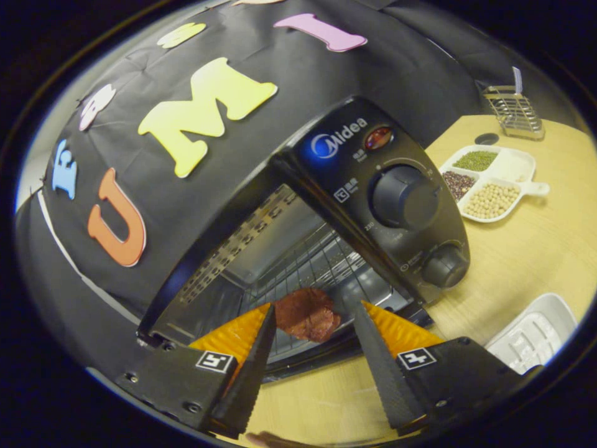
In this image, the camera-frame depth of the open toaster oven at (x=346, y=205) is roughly 91 millimetres.
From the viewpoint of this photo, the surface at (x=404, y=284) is 114 millimetres away.
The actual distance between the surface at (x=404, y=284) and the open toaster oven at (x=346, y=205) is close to 77 millimetres.
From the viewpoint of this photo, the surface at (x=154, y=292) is 519 millimetres away.
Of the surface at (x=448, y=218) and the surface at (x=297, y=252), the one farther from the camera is the surface at (x=297, y=252).
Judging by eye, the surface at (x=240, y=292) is 362 millimetres from the camera.
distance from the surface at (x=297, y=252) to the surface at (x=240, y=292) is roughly 155 millimetres
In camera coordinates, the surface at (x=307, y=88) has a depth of 399 millimetres.
